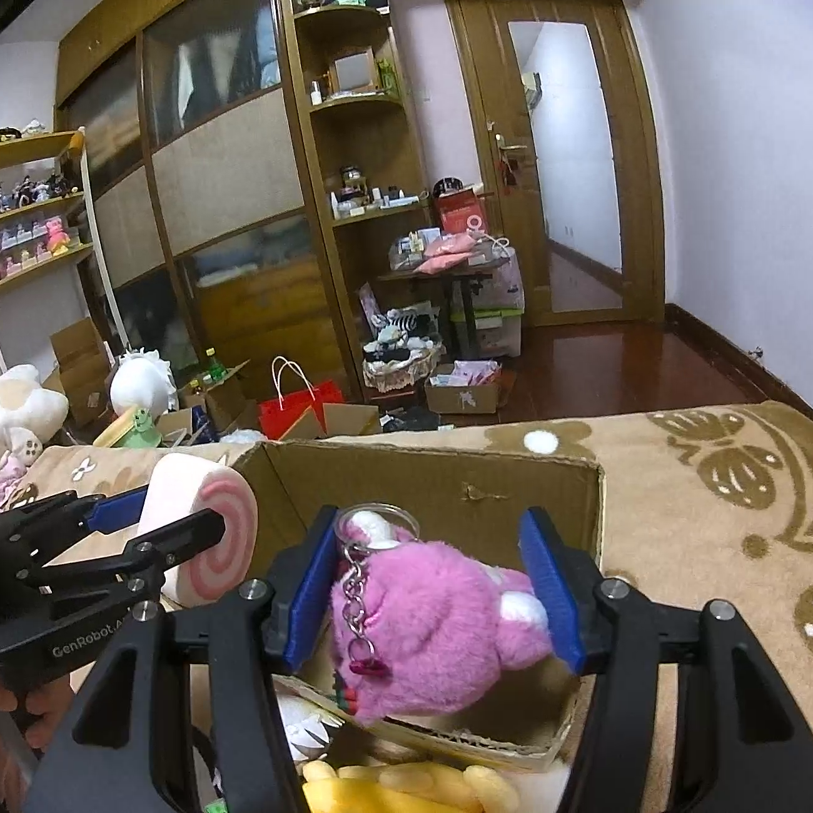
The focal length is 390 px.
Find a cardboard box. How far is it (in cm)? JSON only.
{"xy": [480, 399], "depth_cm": 123.5}
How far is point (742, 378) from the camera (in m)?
1.17
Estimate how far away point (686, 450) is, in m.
0.32
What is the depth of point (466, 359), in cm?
143.3
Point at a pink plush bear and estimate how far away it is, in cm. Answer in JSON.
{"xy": [449, 619], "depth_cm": 8.0}
